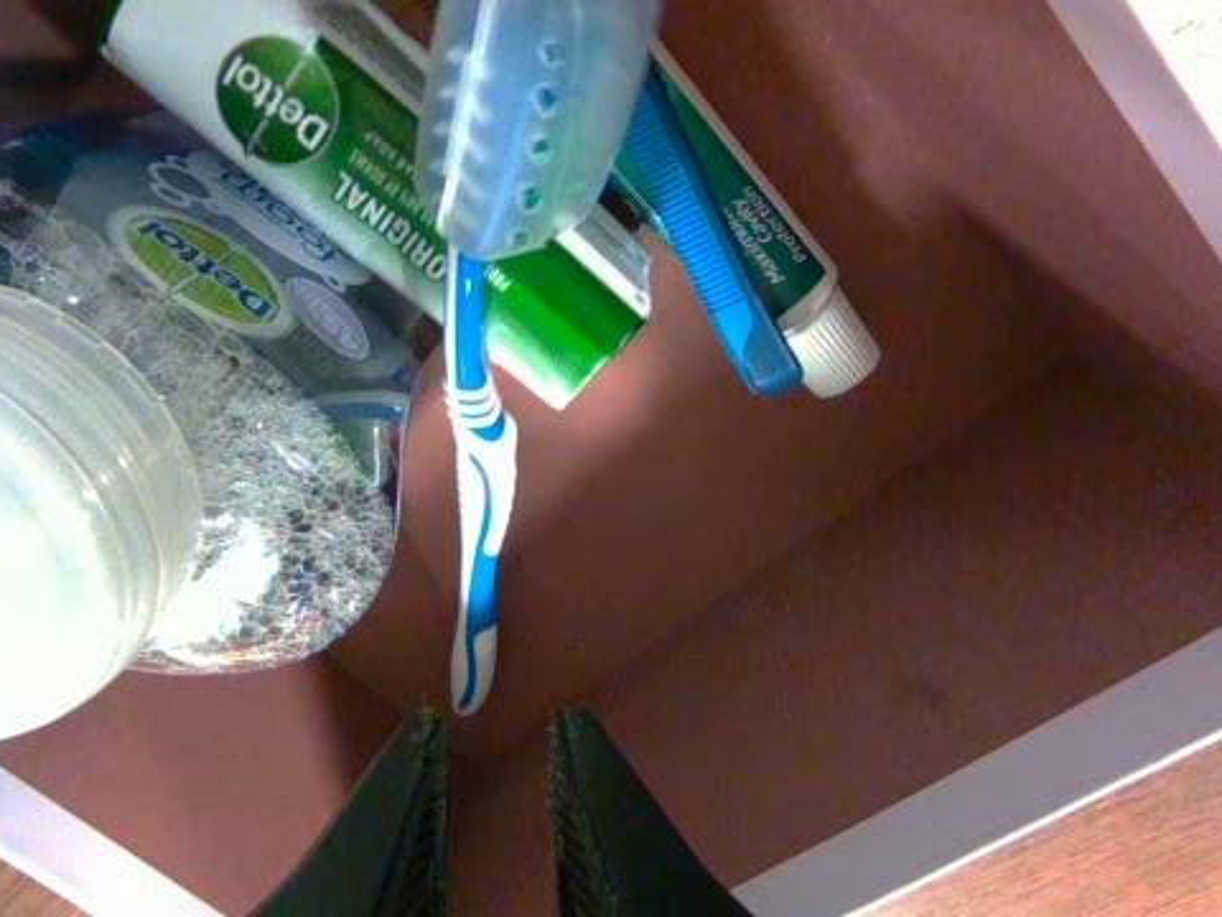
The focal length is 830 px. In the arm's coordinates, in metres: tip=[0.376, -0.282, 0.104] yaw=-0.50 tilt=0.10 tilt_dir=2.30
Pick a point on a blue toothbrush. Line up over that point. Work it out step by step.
Blue toothbrush: at (484, 485)
Going straight down, the gripper lands at: (547, 412)
Gap right in the picture ≈ -0.009 m
Gap up in the picture ≈ 0.004 m
Picture right, in the arm's axes = (cos(yaw), sin(yaw)) = (cos(-0.50), sin(-0.50)) = (0.878, -0.479)
Picture up, in the arm's axes = (-sin(yaw), cos(yaw)) = (0.479, 0.878)
Move = gap right × picture right + gap up × picture up = -0.009 × (0.878, -0.479) + 0.004 × (0.479, 0.878) = (-0.006, 0.008) m
Goal = tip + move = (0.376, -0.282) + (-0.006, 0.008) = (0.370, -0.274) m
Distance to move = √((-0.006)² + 0.008²) = 0.010 m
Lined up before the move (within 0.02 m)? 0.010 < 0.02, so yes
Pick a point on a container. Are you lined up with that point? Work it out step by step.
Container: at (887, 485)
Going straight down, the gripper lands at: (547, 412)
Gap right in the picture ≈ 0.081 m
Gap up in the picture ≈ -0.014 m
Picture right, in the arm's axes = (cos(yaw), sin(yaw)) = (cos(-0.50), sin(-0.50)) = (0.878, -0.479)
Picture up, in the arm's axes = (-sin(yaw), cos(yaw)) = (0.479, 0.878)
Move = gap right × picture right + gap up × picture up = 0.081 × (0.878, -0.479) + (-0.014) × (0.479, 0.878) = (0.064, -0.051) m
Goal = tip + move = (0.376, -0.282) + (0.064, -0.051) = (0.440, -0.333) m
Distance to move = √(0.064² + (-0.051)²) = 0.082 m
Lined up (within 0.02 m)? 0.082 ≥ 0.02, so no
